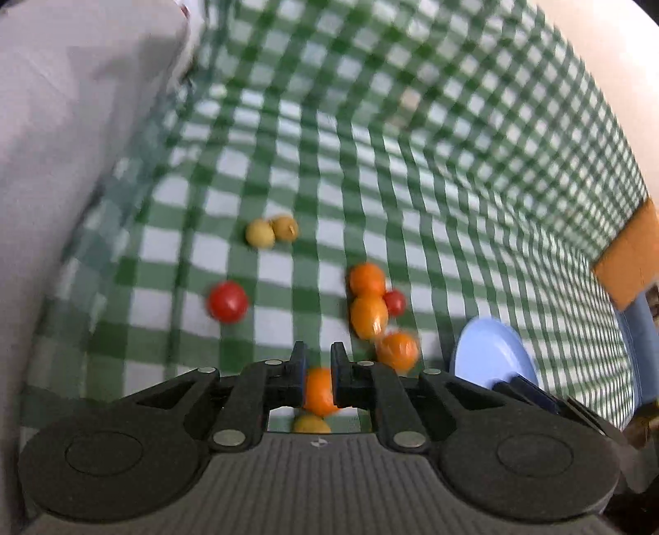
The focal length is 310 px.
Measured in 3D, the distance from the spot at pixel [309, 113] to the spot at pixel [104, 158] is 34 cm.
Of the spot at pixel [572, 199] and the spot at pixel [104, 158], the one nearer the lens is the spot at pixel [104, 158].
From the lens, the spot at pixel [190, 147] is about 29 cm away.
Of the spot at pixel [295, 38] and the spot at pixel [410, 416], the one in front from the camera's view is the spot at pixel [410, 416].
